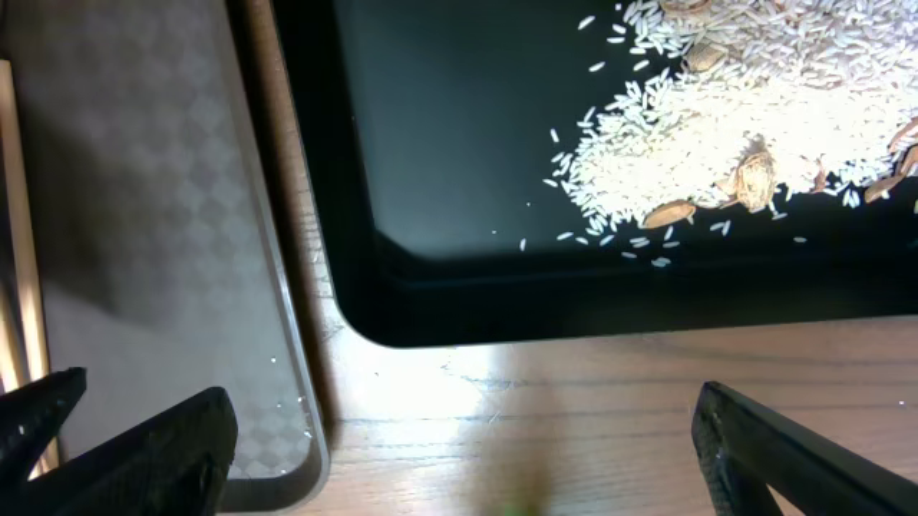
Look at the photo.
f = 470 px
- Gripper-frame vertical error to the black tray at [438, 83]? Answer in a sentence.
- The vertical component of the black tray at [438, 83]'s offset from the gripper axis, in the wrist image, is 0.056 m up.
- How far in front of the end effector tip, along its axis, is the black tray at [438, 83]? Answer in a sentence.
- The forward distance from the fingertips along the gripper's pointing direction to the black tray at [438, 83] is 0.131 m.
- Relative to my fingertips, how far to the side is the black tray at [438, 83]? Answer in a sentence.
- Compared with the fingertips, the black tray at [438, 83] sits off to the side by 0.008 m left.
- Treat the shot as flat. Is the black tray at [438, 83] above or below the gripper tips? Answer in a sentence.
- In the shot, the black tray at [438, 83] is above the gripper tips.
